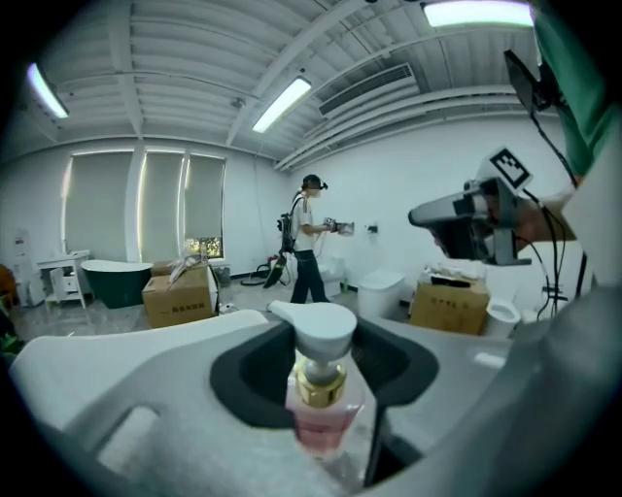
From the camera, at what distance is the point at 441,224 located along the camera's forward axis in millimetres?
151

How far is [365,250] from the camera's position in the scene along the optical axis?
2.180 m

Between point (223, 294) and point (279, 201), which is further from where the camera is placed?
point (279, 201)

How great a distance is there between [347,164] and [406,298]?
2296 mm

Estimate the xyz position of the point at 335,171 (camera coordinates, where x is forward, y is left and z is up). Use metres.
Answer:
(2.489, -0.350, 1.325)

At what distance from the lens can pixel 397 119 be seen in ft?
5.047

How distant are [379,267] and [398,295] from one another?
1.828 feet

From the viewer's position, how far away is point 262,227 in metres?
3.144

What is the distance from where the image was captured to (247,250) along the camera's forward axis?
295.8cm

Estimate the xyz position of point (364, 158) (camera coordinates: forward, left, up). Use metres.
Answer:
(2.081, -0.769, 1.363)

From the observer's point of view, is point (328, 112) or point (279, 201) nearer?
point (328, 112)

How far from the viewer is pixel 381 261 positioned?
79.15 inches

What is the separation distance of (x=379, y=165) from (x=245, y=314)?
93.31 inches

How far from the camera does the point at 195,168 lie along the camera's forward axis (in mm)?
2152

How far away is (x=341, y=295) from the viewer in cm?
224.5

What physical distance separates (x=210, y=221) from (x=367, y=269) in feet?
9.774

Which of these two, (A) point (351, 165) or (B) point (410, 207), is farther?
(A) point (351, 165)
